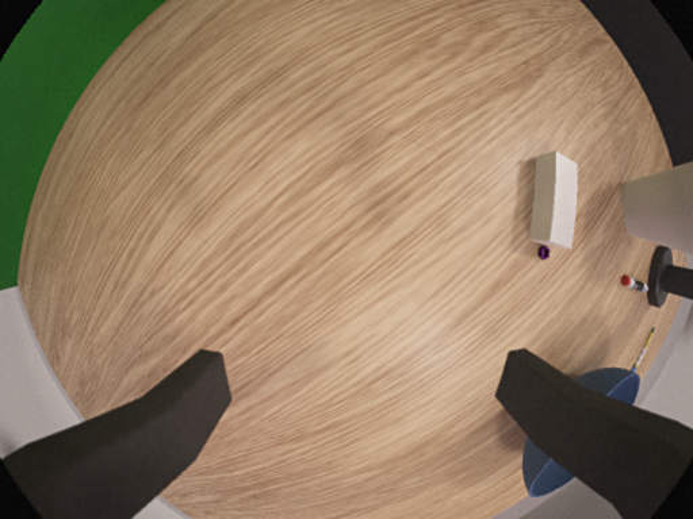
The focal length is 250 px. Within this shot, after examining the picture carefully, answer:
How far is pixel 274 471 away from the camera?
18.0 centimetres

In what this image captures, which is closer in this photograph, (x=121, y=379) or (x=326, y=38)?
(x=326, y=38)

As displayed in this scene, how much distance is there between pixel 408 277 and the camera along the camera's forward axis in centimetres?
15.3

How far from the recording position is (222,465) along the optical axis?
0.183m

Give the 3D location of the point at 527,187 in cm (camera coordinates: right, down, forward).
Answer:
(13.4, -5.4, 14.4)

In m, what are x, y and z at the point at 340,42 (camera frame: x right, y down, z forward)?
(-0.004, -0.159, 0.132)

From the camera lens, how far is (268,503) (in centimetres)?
19.2

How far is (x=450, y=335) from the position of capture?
15.8 cm

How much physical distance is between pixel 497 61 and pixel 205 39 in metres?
0.249

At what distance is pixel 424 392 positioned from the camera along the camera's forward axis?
0.165 m

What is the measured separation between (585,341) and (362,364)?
23.5 centimetres

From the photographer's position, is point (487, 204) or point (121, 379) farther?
point (121, 379)

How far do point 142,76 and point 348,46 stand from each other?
19.7 centimetres

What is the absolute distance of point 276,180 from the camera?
5.77 inches

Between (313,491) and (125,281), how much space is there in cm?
28.3

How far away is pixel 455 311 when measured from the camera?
6.15 inches
